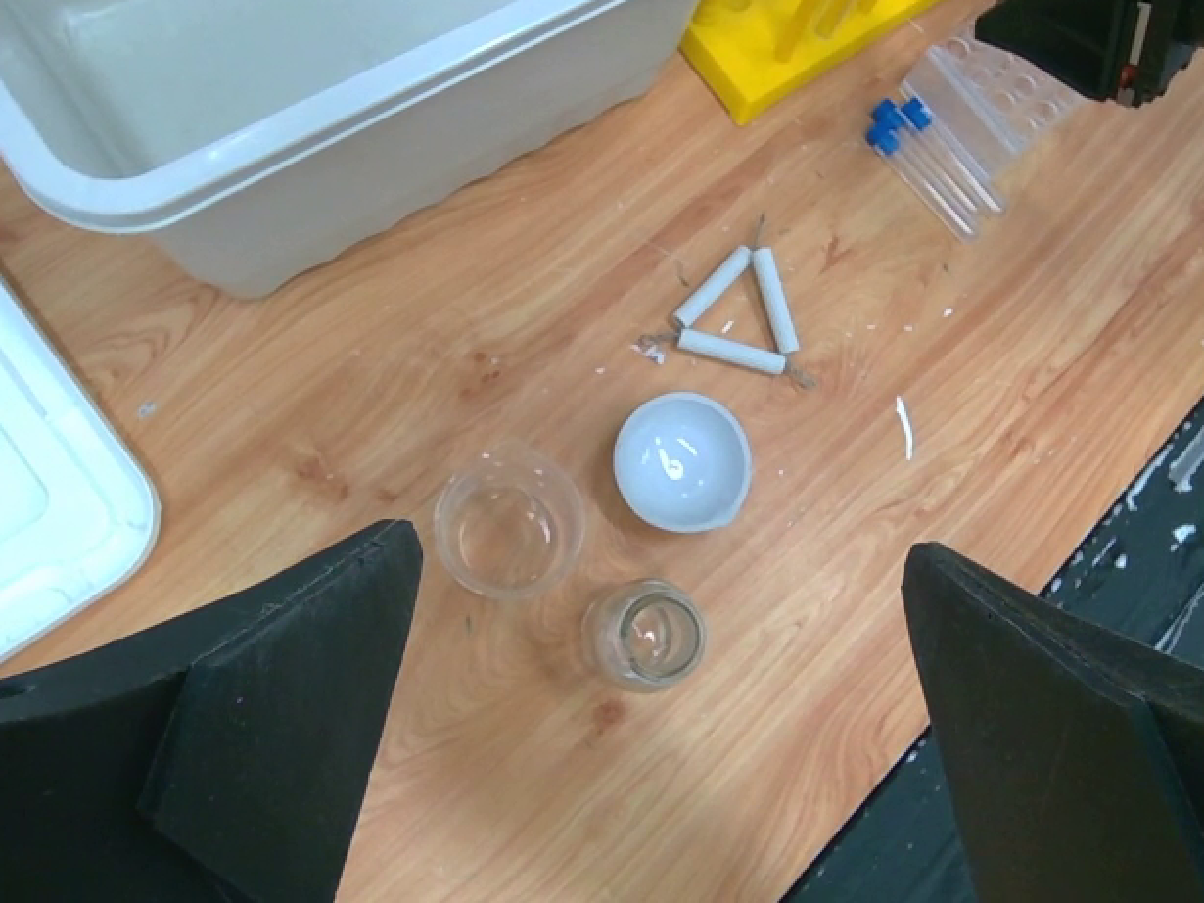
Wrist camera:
Input: Looking at the picture, what's the actual width of the white round dish at pixel (682,461)?
Output: Approximately 2.6 inches
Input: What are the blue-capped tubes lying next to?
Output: A clear plastic bag
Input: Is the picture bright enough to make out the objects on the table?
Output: Yes, the table is brightly lit and the objects on it are easy to make out.
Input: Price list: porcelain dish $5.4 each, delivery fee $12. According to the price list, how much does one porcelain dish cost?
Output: One porcelain dish costs $5.4.
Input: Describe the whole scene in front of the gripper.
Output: A wood-patterned tabletop holds a few pieces of lab-style equipment, including a white dish, two clear containers, a triangle of pale tubes on wire and some blue-capped tubes. A large pale plastic tub sits at the upper left, with part of a yellow object near the top. Dark gripper fingers come in from the lower left and lower right.
